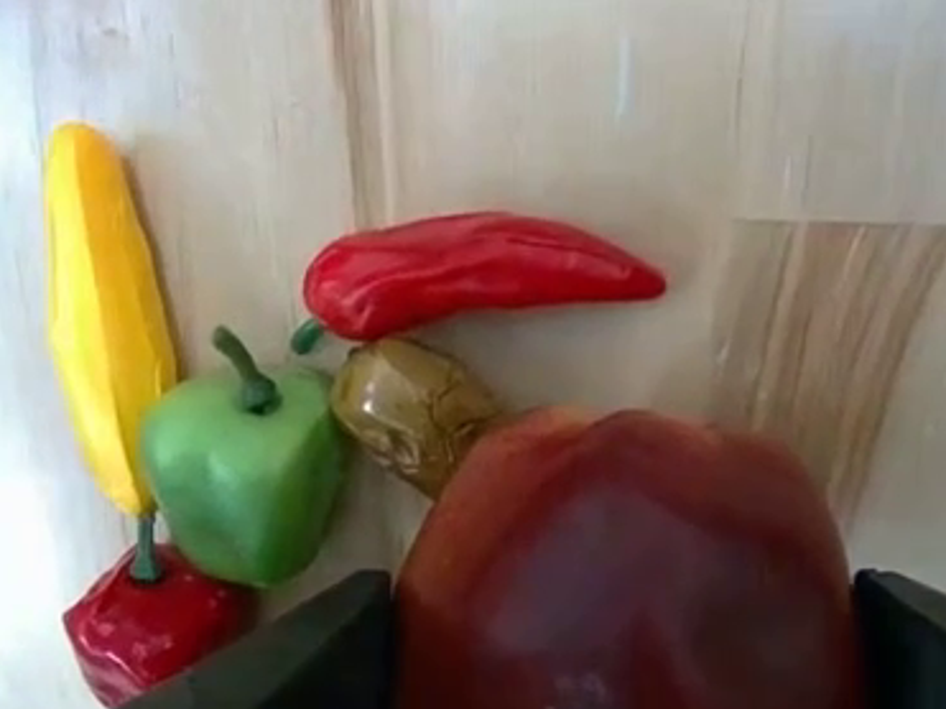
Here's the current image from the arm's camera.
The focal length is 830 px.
Input: how far and which way, in camera directions (left/right, up/down, forward/back), is the dark red round fruit at (618, 659) from the red chili at (467, 269)?
(A) 19 millimetres right, 49 millimetres down, 31 millimetres back (B) 19 millimetres right, 49 millimetres up, 31 millimetres back
Output: A
Input: Is the small green fruit at (238, 478) to the right or left of the gripper in the image?
(A) left (B) right
Output: A
Input: Going by the picture alone, is the red chili at (467, 269) up or down from the small green fruit at (238, 478)? Pick one.
(A) up (B) down
Output: A
